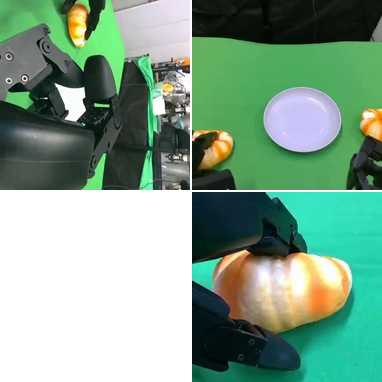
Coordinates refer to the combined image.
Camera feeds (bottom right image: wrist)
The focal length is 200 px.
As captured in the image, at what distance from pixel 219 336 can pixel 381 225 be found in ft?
0.835

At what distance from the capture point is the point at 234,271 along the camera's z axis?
0.126m

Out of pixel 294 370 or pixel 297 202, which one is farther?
pixel 297 202

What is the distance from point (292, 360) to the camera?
0.335 feet

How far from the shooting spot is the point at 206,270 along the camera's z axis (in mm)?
238

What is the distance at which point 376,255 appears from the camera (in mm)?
212

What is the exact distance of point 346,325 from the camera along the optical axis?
5.62 inches

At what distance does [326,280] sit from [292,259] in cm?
2.5

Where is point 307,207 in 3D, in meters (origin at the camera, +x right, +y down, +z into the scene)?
(0.035, -0.138, 0.364)

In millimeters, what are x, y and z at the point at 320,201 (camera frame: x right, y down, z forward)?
(60, -154, 382)

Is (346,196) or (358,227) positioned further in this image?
(346,196)

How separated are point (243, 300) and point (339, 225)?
0.681 ft

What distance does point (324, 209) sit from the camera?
0.347m

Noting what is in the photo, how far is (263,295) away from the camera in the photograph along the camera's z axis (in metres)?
0.121

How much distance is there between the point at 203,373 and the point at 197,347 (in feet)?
0.185

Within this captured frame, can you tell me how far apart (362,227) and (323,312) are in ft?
0.589

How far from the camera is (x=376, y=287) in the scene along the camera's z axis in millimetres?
172

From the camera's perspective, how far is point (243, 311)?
0.406ft

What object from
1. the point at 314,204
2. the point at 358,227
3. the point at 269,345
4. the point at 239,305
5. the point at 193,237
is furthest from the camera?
the point at 314,204

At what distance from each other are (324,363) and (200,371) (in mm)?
78

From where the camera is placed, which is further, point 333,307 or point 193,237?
point 333,307

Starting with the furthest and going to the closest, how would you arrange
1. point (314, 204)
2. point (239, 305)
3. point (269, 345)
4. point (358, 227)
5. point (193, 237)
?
point (314, 204)
point (358, 227)
point (239, 305)
point (269, 345)
point (193, 237)

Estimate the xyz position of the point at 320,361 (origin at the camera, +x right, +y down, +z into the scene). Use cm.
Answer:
(2.0, 4.5, 12.2)
